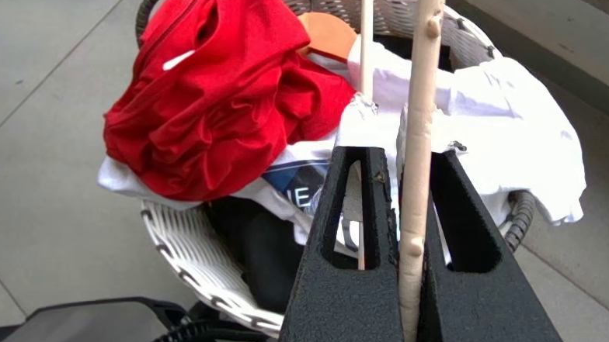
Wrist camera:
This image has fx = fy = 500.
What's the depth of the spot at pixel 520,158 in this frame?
38.5 cm

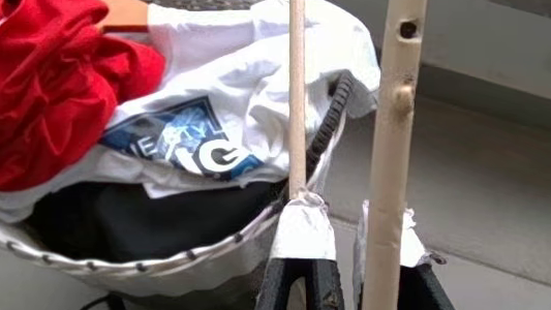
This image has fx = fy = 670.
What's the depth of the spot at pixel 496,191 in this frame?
96.2 cm

